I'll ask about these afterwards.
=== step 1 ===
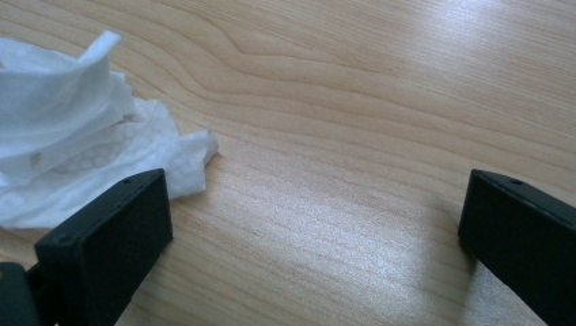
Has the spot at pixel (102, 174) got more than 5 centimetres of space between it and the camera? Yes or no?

yes

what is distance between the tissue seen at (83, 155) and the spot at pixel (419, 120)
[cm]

11.5

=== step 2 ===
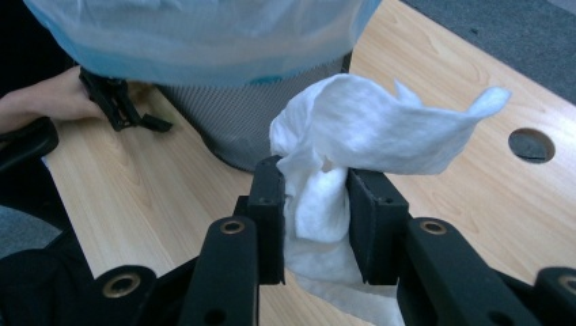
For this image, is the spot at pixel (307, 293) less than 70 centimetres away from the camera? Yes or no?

yes

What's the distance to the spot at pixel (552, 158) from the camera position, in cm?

34.6

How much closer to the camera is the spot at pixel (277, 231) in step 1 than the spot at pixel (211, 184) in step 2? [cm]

29.1

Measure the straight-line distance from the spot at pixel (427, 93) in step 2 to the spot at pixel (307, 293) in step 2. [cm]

30.6

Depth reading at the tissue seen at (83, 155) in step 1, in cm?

8.6

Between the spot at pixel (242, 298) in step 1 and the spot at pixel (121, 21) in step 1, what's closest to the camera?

spot at pixel (242, 298) in step 1

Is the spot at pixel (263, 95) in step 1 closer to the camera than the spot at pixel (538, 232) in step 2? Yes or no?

yes

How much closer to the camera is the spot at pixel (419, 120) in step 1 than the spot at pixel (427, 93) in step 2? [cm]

29.1

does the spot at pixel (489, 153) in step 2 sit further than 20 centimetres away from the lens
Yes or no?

yes

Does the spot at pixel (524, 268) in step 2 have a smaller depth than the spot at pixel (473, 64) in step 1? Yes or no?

no

